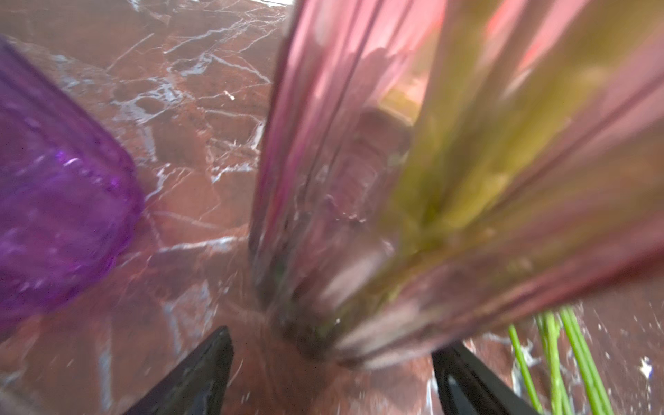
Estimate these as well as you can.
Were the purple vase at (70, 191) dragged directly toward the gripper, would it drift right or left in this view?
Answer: Right
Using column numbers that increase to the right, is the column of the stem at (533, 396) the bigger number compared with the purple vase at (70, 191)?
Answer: Yes
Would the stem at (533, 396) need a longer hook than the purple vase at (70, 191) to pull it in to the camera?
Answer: Yes
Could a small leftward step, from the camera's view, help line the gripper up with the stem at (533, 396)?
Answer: No
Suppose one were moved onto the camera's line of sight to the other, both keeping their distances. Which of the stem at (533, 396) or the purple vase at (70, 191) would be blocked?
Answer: The stem
